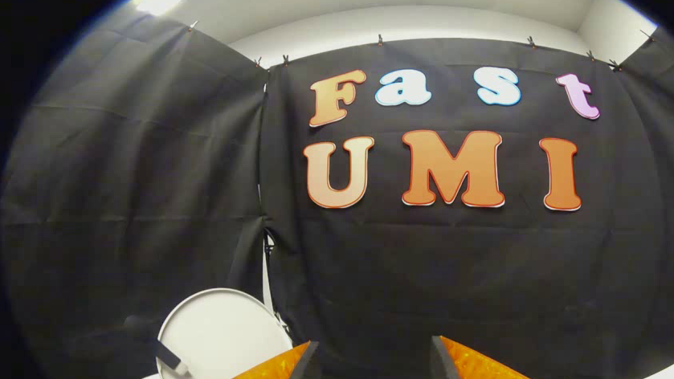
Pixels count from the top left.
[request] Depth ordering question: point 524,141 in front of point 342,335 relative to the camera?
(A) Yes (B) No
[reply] A
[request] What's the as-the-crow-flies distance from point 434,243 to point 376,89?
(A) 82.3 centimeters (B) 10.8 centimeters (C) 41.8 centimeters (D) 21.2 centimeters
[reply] A
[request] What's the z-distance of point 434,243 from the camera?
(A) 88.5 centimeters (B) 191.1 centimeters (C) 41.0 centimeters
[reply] A
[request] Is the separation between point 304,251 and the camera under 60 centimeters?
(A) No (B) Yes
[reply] A
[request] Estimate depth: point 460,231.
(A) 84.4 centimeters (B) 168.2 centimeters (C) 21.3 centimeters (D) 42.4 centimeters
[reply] A
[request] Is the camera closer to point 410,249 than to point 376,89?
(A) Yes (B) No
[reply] A
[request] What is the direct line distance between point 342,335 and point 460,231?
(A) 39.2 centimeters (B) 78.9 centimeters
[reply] B
